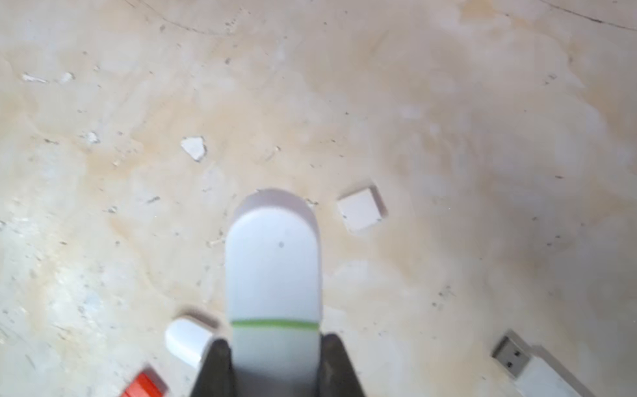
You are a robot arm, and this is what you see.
What's the range from the camera to the white usb drive located at (275,272)? Tell me briefly.
Answer: 8.7 cm, roughly.
What's the range from the camera to the point at (22,392)? Tell me briefly.
Answer: 21.9 cm, roughly.
What's the range from the camera to the point at (181,266)? Tell me briefly.
Answer: 22.4 cm, roughly.
What's the range from the camera to the point at (283,375)? Tell me briefly.
Answer: 9.2 cm, roughly.
What's the range from the camera to the point at (430,71)? Tell me briefly.
Answer: 23.3 cm, roughly.
What's the range from the camera to the point at (379,78)? Tell me briefly.
Answer: 23.1 cm, roughly.
